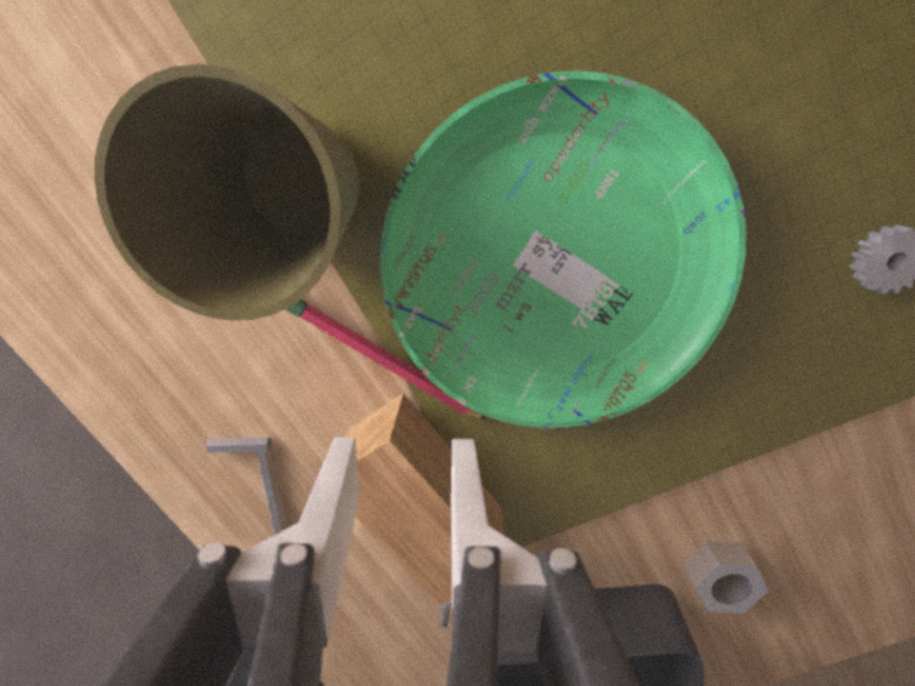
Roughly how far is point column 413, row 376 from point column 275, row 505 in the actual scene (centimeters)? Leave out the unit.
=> 11.0
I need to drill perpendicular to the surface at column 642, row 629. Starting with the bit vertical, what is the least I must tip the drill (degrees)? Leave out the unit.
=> 90
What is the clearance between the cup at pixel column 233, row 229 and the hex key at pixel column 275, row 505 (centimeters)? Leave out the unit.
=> 10.4
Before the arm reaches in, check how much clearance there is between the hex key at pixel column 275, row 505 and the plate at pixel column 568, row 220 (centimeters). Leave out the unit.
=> 9.6
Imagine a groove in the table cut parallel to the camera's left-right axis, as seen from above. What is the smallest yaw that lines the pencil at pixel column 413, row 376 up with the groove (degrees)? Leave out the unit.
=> 33
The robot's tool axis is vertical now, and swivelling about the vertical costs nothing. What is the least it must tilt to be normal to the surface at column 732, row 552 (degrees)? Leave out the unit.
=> 90
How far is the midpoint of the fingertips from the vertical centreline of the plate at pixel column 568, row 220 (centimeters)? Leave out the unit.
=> 5.8
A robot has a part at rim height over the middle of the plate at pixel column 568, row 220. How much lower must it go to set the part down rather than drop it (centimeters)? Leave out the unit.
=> 1.4
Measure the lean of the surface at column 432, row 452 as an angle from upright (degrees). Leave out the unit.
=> 0
